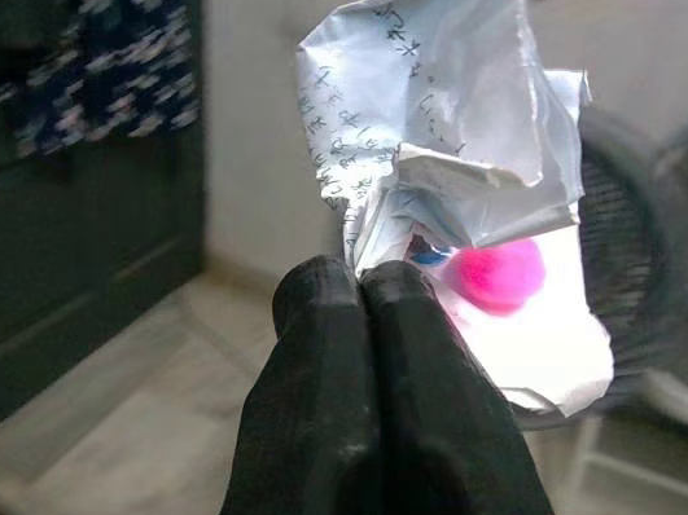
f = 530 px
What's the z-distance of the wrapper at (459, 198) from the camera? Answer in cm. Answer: 11.1 centimeters
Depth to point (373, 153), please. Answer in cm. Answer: 12.7 centimeters
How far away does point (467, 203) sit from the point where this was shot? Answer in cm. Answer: 11.0 centimeters
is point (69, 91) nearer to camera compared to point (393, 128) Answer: no
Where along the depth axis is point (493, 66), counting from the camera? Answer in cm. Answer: 11.2 centimeters
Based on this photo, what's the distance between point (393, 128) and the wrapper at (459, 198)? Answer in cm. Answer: 2.8 centimeters
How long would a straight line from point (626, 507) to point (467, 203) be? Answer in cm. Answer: 110.4 centimeters
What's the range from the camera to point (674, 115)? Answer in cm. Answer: 95.9 centimeters
